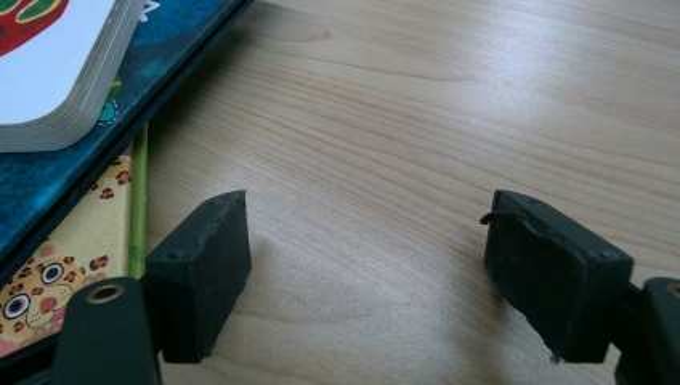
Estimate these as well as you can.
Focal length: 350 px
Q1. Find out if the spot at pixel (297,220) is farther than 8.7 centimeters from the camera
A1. yep

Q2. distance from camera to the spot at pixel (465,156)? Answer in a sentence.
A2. The spot at pixel (465,156) has a depth from the camera of 12.3 centimeters.

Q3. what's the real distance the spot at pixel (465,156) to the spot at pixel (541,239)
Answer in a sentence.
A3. The estimated distance from the spot at pixel (541,239) to the spot at pixel (465,156) is 5.8 centimeters.

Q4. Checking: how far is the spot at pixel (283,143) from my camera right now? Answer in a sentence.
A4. The estimated depth of the spot at pixel (283,143) from the camera is 12.6 centimeters.

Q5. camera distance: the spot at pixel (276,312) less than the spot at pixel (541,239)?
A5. nope

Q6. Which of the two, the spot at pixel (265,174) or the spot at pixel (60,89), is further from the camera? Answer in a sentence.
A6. Of the spot at pixel (265,174) and the spot at pixel (60,89), the one farther from the camera is the spot at pixel (265,174).

